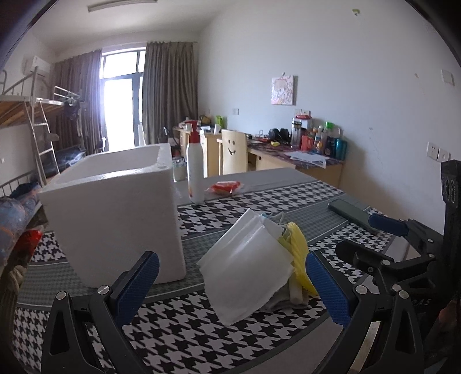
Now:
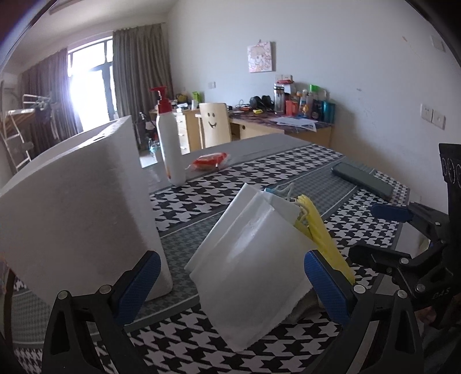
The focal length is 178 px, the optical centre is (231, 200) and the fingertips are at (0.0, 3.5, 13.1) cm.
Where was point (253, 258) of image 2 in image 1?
[245, 259]
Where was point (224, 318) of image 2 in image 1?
[219, 301]
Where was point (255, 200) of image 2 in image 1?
[254, 220]
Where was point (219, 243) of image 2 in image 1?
[223, 249]
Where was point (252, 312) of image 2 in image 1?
[241, 298]
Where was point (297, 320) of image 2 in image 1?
[272, 309]
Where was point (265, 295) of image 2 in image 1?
[251, 285]
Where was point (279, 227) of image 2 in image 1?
[267, 240]
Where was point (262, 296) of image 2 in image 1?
[249, 286]
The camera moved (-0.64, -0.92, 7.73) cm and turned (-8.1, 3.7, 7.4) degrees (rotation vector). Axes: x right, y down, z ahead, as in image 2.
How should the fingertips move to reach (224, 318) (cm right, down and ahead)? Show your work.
In image 1: (219, 301)
Lens distortion: too large to triangulate
Depth ~ 13.6 cm
Right of the camera ~ -0.7 cm
Down from the camera ~ 10.8 cm
From the fingertips = (right, down, depth) - fingertips = (-0.7, 10.8, 13.6) - (0.0, 3.5, 13.1) = (-0.7, 7.3, 0.5) cm
If I closed now, would that point be between the fingertips? no
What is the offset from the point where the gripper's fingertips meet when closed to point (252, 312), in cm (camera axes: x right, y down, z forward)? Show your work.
In image 1: (241, 298)
Lens distortion: too large to triangulate
Depth ~ 13.4 cm
Right of the camera ~ 1.9 cm
Down from the camera ~ 10.0 cm
From the fingertips = (right, down, depth) - fingertips = (1.9, 10.0, 13.4) - (0.0, 3.5, 13.1) = (1.9, 6.5, 0.3) cm
If I closed now, would that point be between the fingertips? no
